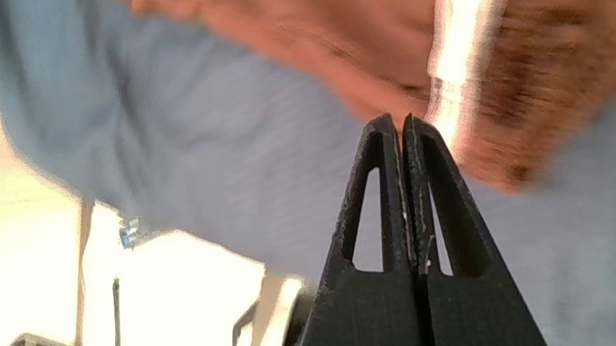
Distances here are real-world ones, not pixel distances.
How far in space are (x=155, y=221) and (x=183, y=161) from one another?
0.265 feet

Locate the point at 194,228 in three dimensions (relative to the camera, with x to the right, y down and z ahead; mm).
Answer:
(-95, 46, 413)

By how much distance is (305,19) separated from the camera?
29.0 centimetres

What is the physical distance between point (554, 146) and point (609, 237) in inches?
2.00

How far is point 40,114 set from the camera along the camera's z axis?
48.9 cm

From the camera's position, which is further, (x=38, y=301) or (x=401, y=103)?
(x=38, y=301)

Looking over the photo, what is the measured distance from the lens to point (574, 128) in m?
0.213

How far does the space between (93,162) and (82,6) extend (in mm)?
143

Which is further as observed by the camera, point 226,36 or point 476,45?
point 226,36

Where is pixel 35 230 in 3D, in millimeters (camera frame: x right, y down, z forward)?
(-600, 125, 1111)

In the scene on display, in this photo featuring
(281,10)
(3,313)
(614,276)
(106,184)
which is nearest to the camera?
(614,276)

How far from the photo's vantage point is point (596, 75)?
0.668 ft

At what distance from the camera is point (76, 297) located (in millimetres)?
1196

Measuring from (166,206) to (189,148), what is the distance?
0.217 ft

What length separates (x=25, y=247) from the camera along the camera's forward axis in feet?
3.606

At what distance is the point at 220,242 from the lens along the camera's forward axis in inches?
15.60

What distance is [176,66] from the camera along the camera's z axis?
1.263ft

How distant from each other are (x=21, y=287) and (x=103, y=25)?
891 mm

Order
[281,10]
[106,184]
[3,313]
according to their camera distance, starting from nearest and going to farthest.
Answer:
[281,10]
[106,184]
[3,313]

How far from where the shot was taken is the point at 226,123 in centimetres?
36.3

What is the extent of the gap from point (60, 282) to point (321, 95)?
3.522ft

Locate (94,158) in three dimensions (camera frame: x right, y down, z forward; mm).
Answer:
(-197, -15, 458)

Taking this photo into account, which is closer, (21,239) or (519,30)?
(519,30)
